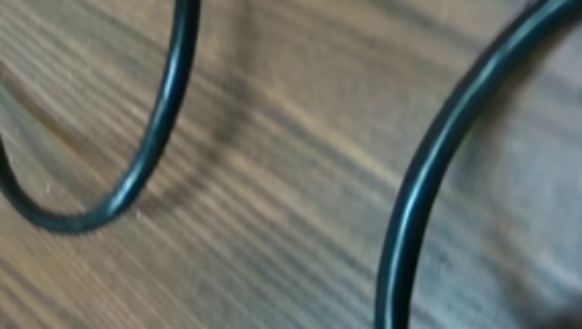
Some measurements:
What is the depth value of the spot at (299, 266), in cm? Roughly 13.6 centimetres.
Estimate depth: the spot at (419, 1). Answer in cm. Roughly 11.0 centimetres.
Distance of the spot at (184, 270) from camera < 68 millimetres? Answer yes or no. No.
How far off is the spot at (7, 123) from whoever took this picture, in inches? Roughly 7.9 inches.
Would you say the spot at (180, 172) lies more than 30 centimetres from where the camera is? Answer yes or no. No.
